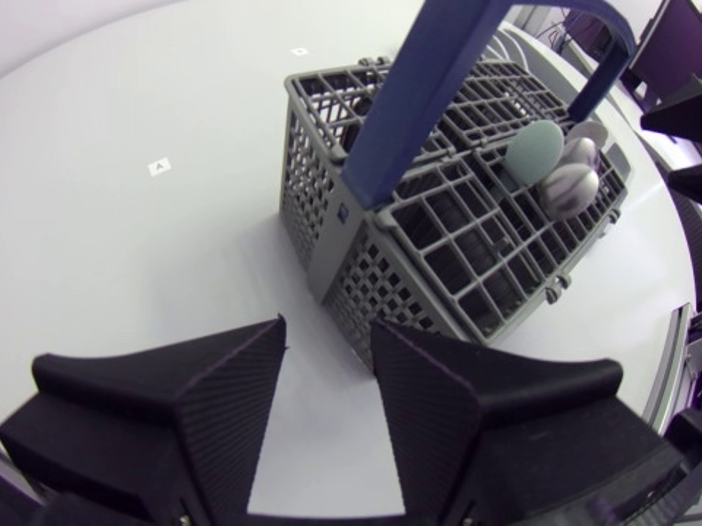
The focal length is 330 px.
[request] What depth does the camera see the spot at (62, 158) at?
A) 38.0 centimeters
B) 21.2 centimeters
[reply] B
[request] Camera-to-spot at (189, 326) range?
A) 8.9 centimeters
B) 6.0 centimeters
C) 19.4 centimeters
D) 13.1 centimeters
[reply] C
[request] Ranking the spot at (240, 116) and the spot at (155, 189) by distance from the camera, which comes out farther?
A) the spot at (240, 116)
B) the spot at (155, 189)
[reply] A
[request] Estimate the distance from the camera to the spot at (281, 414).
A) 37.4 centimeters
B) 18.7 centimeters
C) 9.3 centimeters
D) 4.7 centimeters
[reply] B
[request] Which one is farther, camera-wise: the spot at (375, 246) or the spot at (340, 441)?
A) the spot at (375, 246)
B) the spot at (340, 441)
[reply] B
